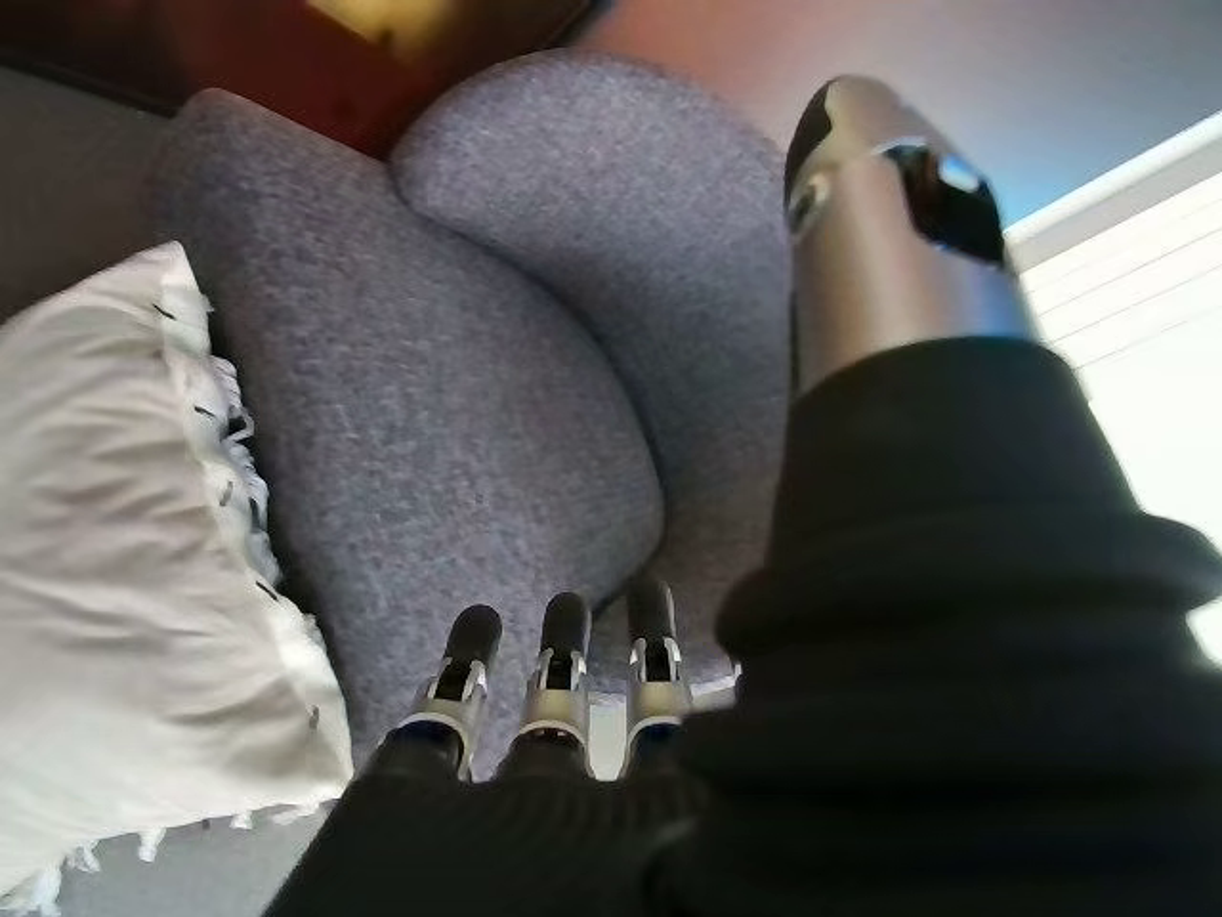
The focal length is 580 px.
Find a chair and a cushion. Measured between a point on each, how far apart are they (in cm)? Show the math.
Chair: pixel (480, 381), depth ≈ 58.1 cm
Cushion: pixel (134, 593), depth ≈ 33.9 cm
Gap across the image ≈ 21.9 cm
Depth gap = 58.1 − 33.9 = 24.2 cm
Total distance = √(gap across the image² + depth gap²) = √(21.9² + 24.2²) = 32.6 cm
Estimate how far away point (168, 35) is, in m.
0.84
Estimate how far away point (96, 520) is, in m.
0.34
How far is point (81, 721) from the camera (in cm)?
32.9
